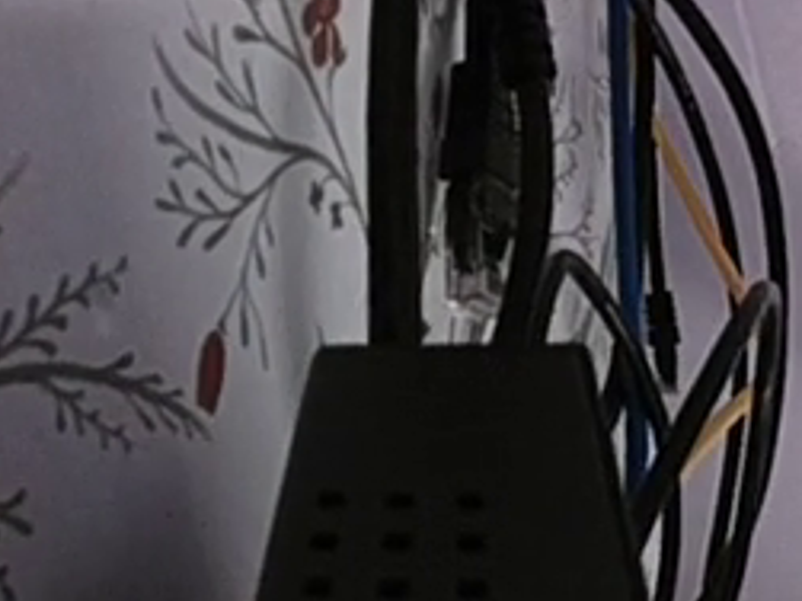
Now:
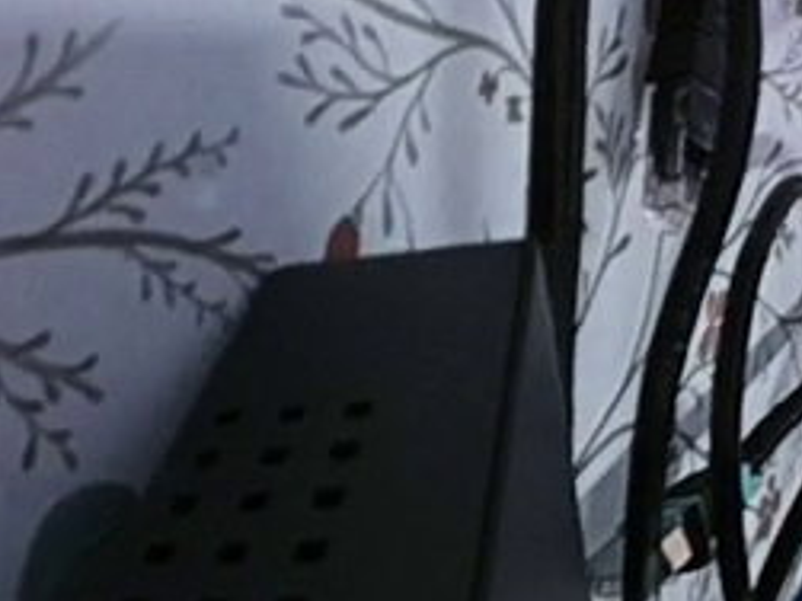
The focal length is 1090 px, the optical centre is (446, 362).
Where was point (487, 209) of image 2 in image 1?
[320, 314]
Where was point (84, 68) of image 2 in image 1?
[1, 205]
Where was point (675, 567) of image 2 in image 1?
out of view
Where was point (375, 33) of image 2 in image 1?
[228, 153]
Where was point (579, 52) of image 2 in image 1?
[410, 162]
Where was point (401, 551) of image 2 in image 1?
moved
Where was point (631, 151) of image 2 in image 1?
[426, 244]
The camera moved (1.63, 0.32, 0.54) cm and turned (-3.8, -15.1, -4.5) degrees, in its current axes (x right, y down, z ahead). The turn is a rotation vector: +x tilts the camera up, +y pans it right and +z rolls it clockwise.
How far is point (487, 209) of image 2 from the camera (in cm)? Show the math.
In image 1: (320, 314)
Lens distortion: small
Without the rotation = (320, 314) rotated by (3.8, 15.1, 4.5) degrees = (616, 242)
Disparity in x = 616 − 487 = 129 px
Pixels from centre = 616 − 446 = 170 px
Depth = (focal length × move right − pixels from centre × move ahead) / disparity = (1090 × 1.63 − 170 × 0.54) / 129 = (1776.7 − 91.8) / 129 = 1684.9 / 129 = 13.1 cm
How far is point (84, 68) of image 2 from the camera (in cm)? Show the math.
In image 1: (1, 205)
Lens distortion: too large to triangulate
Depth by eye ≈ 7.8 cm
